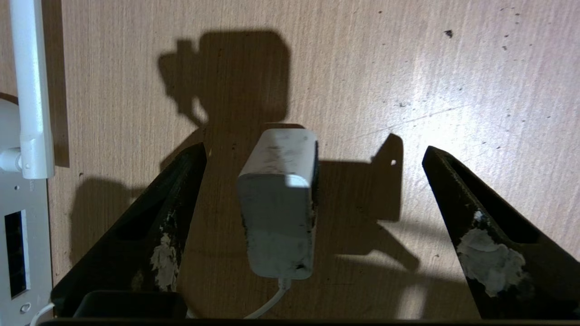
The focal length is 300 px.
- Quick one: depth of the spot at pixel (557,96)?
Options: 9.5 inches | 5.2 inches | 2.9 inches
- 5.2 inches
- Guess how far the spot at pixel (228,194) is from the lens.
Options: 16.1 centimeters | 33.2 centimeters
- 16.1 centimeters
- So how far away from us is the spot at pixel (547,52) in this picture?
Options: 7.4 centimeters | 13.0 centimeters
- 13.0 centimeters
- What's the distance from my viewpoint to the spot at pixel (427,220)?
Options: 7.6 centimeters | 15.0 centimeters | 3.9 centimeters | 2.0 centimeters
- 15.0 centimeters
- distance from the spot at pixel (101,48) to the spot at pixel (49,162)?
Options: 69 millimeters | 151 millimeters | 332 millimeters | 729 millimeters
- 69 millimeters
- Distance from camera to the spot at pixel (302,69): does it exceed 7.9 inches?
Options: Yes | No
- No
